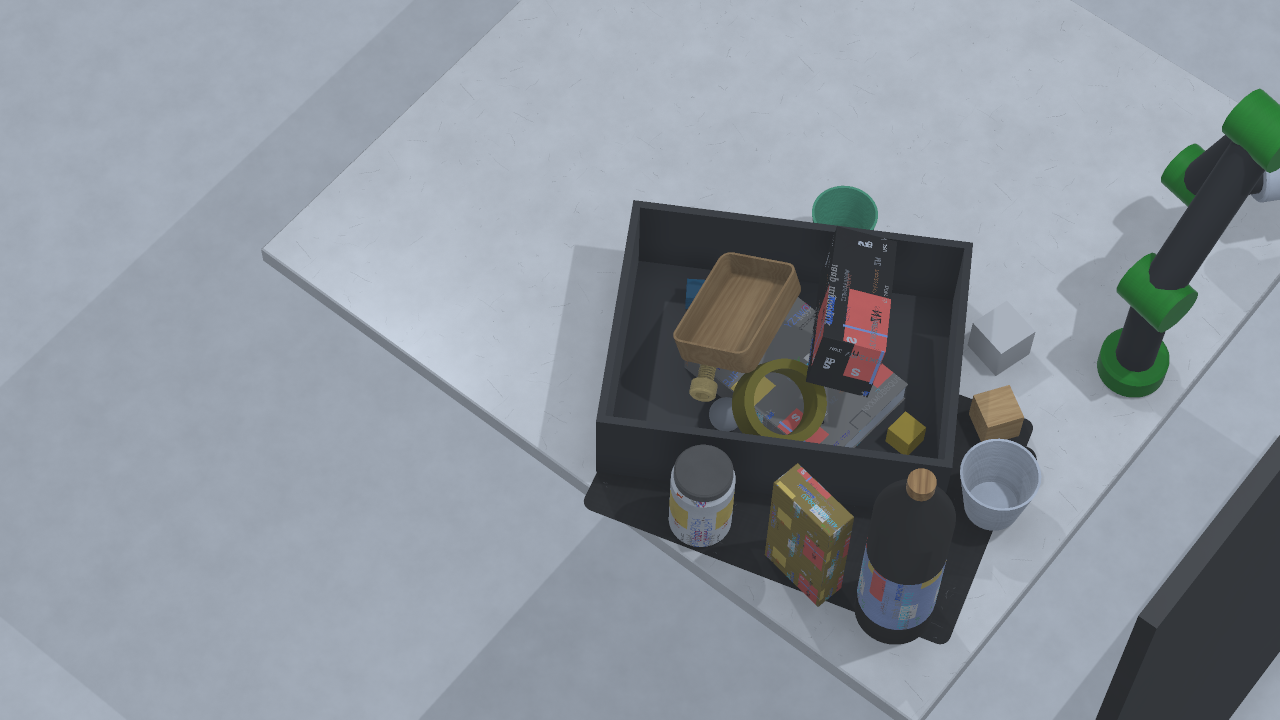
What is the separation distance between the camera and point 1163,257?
3.029 metres

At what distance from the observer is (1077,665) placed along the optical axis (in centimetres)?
401.9

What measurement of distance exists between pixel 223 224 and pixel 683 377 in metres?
1.401

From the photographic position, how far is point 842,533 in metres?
2.933

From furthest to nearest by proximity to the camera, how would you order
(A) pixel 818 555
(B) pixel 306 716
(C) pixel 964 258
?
1. (B) pixel 306 716
2. (C) pixel 964 258
3. (A) pixel 818 555

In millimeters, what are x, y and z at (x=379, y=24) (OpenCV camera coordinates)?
(-440, -566, 4590)

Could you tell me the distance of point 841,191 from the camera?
128.01 inches

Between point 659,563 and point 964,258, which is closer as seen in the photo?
point 964,258

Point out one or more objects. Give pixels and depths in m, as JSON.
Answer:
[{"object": "block", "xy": [905, 434], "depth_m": 3.138}]

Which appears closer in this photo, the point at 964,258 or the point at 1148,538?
the point at 964,258

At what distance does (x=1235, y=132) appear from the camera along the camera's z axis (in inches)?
114.53

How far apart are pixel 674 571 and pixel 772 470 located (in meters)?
1.026

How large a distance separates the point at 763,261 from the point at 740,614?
1024 millimetres

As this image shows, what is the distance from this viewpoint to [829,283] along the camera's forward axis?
308.9 cm

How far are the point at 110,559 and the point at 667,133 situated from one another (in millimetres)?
1229

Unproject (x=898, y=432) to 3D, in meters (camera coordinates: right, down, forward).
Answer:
(0.298, 0.084, 3.139)

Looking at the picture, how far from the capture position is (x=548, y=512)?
162.71 inches

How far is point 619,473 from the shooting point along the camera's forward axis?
314.2 centimetres
